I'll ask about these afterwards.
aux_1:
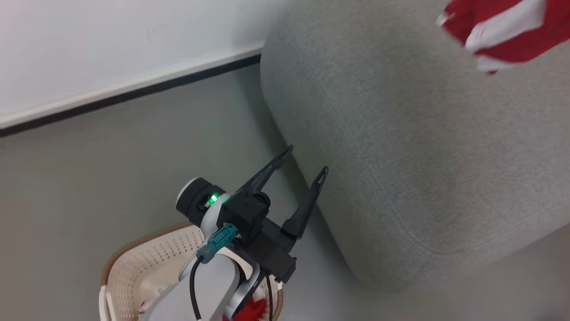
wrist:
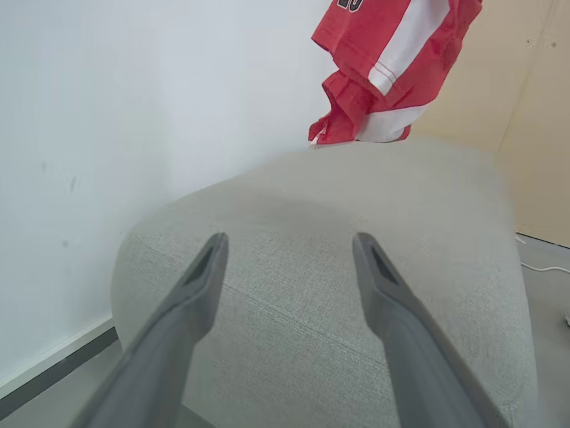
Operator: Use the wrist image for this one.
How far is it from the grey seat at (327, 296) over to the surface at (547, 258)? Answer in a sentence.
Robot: The real-world distance between the grey seat at (327, 296) and the surface at (547, 258) is approximately 134.5 cm.
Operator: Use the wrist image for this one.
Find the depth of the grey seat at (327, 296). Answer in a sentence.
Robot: The distance between the lens and the grey seat at (327, 296) is 34.0 cm.
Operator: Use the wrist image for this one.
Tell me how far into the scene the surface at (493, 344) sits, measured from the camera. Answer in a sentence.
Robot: In camera coordinates, the surface at (493, 344) has a depth of 30.0 cm.
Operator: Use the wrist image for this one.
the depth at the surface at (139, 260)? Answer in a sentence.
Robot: Looking through the camera, the surface at (139, 260) is about 40.0 cm away.
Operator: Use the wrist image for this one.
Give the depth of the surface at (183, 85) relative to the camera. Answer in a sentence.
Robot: From the lens, the surface at (183, 85) is about 60.0 cm away.
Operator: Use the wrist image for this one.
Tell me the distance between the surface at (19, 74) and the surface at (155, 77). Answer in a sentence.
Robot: The surface at (19, 74) and the surface at (155, 77) are 20.4 cm apart.
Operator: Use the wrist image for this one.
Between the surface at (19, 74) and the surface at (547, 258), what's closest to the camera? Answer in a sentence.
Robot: Of the surface at (19, 74) and the surface at (547, 258), the camera is closer to the surface at (19, 74).
